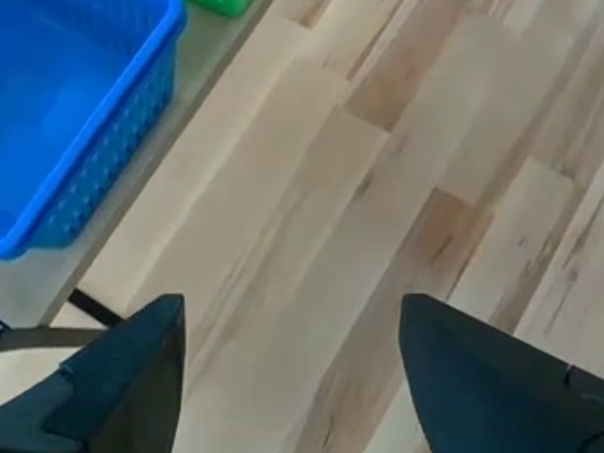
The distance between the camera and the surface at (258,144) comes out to 16 in.
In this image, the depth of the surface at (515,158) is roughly 16 in.
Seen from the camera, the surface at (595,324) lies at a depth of 15 in.
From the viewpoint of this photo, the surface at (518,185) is 16 in away.
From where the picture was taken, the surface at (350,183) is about 16 in away.
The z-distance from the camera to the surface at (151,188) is 16 in.
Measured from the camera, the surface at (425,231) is 16 in away.
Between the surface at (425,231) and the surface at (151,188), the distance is 8 in.
